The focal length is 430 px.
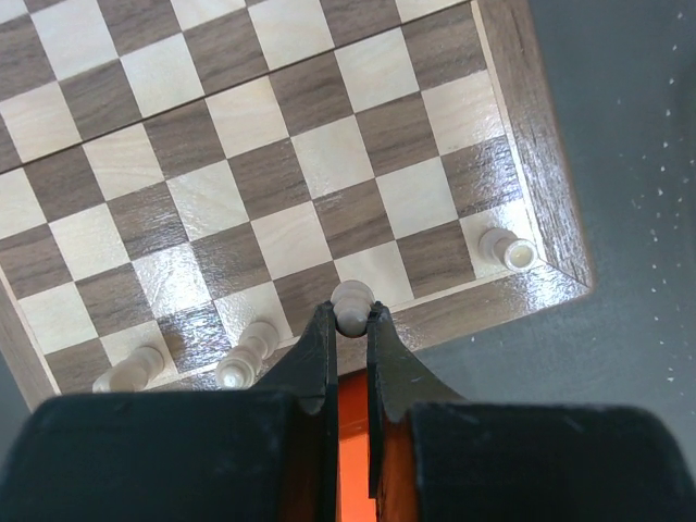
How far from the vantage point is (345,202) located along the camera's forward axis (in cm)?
19.6

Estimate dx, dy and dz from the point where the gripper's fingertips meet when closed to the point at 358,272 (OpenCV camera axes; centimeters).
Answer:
(0.1, -1.4, 5.2)

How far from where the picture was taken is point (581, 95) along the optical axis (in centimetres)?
21.0

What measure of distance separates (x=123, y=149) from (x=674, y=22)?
26.9cm

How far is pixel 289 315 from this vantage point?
0.673 feet

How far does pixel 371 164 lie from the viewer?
0.19 metres

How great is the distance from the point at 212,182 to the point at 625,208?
0.21 meters

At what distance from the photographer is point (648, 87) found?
0.21 meters

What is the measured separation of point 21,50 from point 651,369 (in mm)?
351

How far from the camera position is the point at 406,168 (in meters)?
0.19

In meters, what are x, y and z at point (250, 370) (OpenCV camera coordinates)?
(-0.040, 0.042, 0.164)

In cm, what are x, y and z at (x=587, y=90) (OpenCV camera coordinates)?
(11.7, -8.5, 21.0)

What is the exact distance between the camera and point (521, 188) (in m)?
0.19

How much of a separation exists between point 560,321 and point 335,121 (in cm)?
15.8

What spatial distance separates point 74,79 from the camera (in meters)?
0.19

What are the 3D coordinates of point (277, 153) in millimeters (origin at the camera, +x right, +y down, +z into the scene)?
(-34, -49, 193)

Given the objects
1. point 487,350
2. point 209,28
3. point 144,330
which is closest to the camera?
point 209,28

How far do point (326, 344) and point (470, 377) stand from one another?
154 millimetres

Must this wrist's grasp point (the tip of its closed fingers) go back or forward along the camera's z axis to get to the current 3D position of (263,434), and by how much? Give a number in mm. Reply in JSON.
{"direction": "back", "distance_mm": 116}

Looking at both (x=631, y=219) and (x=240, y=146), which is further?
(x=631, y=219)

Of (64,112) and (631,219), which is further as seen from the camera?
(631,219)

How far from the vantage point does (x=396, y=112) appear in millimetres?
189

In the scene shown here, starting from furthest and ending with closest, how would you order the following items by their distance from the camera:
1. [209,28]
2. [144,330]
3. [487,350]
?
[487,350]
[144,330]
[209,28]

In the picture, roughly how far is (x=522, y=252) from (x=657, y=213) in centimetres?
10.6

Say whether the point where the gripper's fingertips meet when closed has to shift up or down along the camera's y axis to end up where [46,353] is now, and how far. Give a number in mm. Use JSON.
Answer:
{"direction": "down", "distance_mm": 27}

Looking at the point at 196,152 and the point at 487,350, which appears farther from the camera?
the point at 487,350

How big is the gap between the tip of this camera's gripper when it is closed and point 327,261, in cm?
5.6
